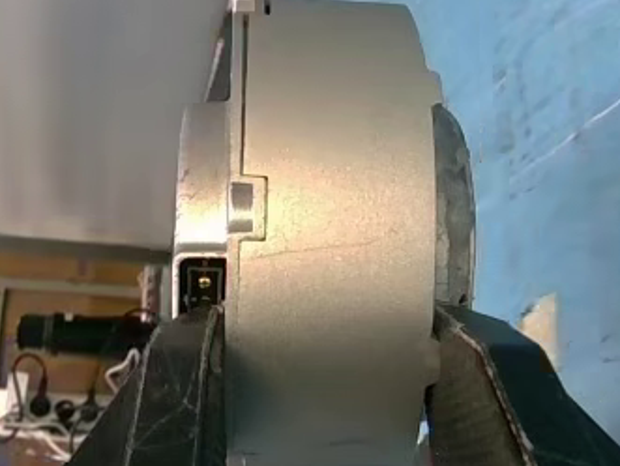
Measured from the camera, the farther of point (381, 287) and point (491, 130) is point (491, 130).
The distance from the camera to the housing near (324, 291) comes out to 9 cm.
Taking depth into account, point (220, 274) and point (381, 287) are 2 cm apart.
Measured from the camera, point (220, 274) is 9 cm away.
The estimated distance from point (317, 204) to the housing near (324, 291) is 1 cm.
